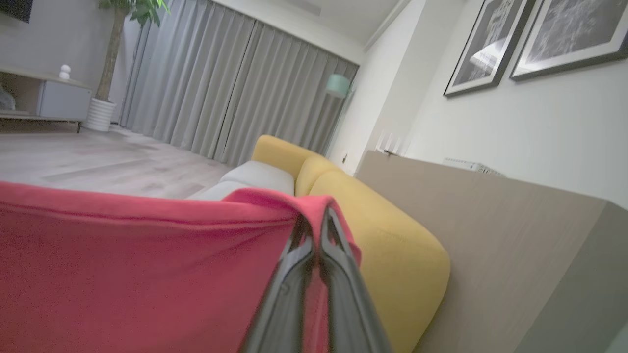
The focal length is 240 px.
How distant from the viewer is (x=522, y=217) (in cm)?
54.9

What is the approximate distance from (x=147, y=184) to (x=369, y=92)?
6.936ft

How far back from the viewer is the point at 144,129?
11.151 feet

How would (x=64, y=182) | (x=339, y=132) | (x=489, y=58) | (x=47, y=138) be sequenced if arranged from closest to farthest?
(x=489, y=58), (x=64, y=182), (x=47, y=138), (x=339, y=132)

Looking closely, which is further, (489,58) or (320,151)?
(320,151)

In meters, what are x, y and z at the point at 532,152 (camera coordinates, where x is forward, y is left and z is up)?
(0.855, -0.794, 0.160)

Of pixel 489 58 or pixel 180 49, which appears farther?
pixel 180 49

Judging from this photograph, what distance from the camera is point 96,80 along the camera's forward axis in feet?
8.934

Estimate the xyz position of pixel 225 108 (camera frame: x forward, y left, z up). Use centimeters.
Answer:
(345.3, 128.0, 125.7)

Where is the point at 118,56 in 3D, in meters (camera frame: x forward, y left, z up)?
(2.902, 2.446, 1.741)

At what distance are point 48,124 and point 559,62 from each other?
3.836m

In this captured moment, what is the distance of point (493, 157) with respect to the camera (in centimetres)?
101.9

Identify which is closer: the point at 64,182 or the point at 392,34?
the point at 64,182

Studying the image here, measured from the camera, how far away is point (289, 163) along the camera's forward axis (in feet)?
9.291

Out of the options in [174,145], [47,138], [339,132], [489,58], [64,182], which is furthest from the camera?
[174,145]

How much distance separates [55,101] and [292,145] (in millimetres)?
2217

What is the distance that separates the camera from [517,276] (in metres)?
0.514

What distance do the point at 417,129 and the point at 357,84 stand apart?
1.692 metres

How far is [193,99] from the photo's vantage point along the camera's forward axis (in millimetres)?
3383

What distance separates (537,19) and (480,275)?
3.744 ft

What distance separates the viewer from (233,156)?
11.868ft

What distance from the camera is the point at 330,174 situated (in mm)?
1487

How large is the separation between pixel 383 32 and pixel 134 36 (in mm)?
3171
